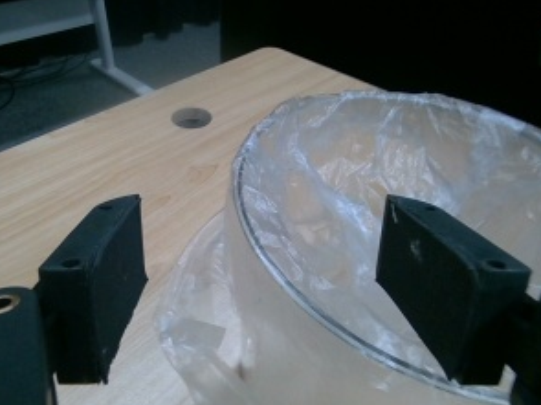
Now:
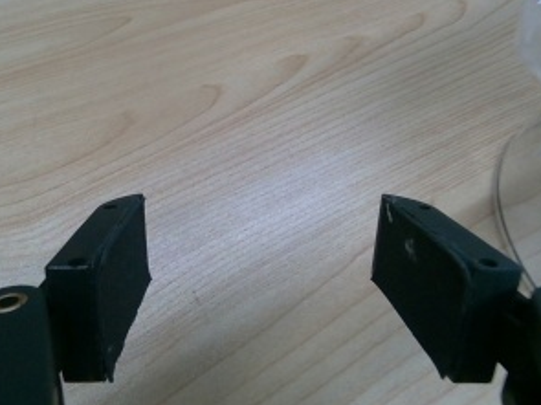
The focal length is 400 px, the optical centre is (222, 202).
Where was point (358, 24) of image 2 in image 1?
[158, 254]
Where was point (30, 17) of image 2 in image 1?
out of view
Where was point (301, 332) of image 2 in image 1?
out of view
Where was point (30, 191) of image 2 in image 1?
out of view
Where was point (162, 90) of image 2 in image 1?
hidden
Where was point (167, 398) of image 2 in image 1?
out of view
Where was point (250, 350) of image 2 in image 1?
out of view
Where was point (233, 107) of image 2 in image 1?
hidden
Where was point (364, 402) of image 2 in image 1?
out of view
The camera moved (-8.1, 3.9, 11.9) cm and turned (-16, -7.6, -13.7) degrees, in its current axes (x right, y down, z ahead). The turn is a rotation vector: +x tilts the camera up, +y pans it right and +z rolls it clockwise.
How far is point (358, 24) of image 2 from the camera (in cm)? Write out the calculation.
Same point in image 1: (158, 254)
Lens distortion: small
Corrected for the turn = (158, 254) rotated by (16, 7.6, 13.7) degrees = (214, 132)
Disparity in x = 214 - 358 = -144 px
Pixels from centre = 214 - 222 = -8 px
Depth = (focal length * move right - pixels from centre * move ahead) / disparity = (400 * (-8.1) - (-8) * 11.9) / (-144) = (-3240 - (-95.2)) / (-144) = -3144.8 / (-144) = 21.8 cm
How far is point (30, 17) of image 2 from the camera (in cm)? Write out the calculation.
Same point in image 1: out of view, so can't triangulate
Estimated depth ~ 19.9 cm
